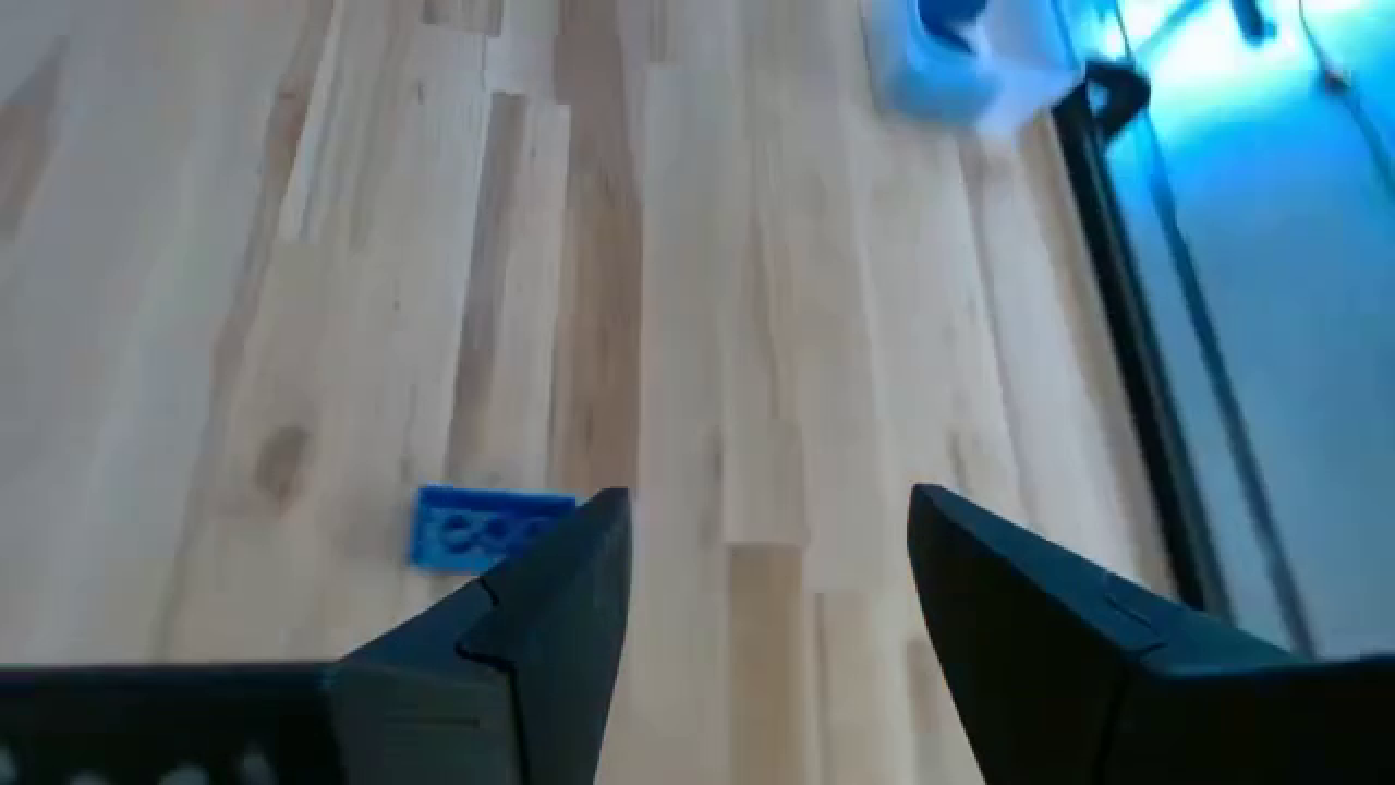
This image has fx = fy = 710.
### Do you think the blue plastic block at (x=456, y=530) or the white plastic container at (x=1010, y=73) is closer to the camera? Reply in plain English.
The blue plastic block sits closer.

